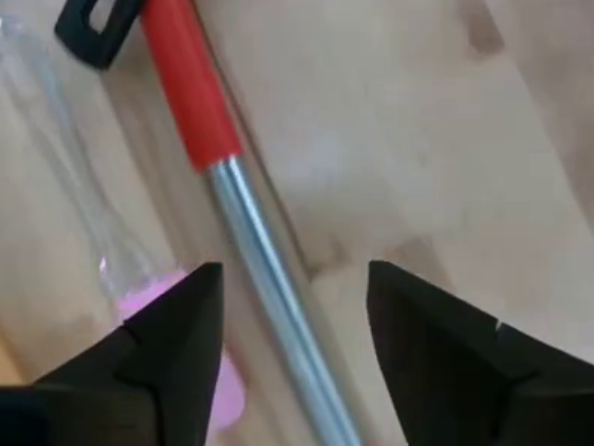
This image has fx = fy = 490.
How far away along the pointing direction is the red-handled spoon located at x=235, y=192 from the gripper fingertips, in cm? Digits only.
6.5
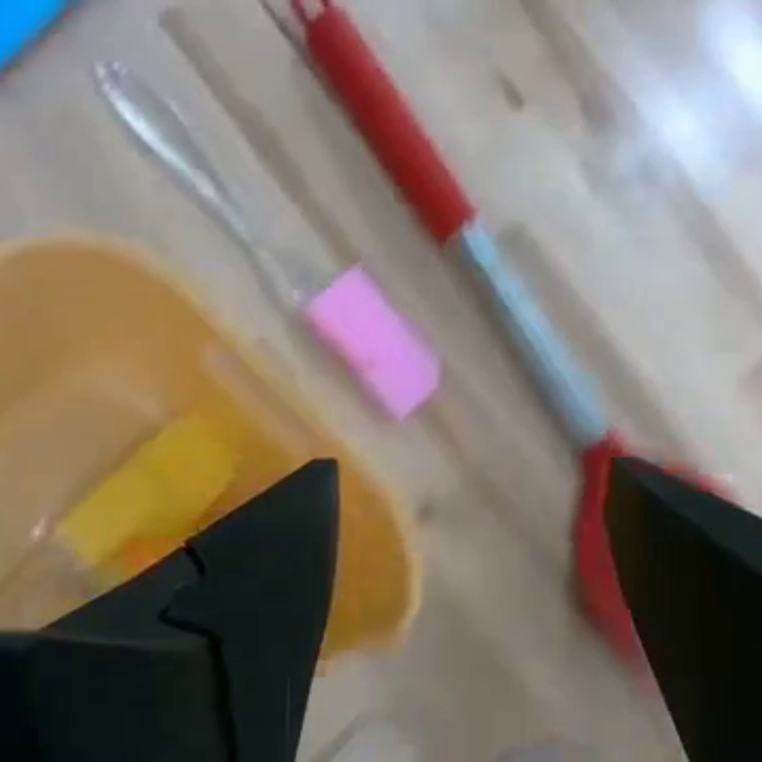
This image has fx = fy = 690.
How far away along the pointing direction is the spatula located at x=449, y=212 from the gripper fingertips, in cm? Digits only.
21.4
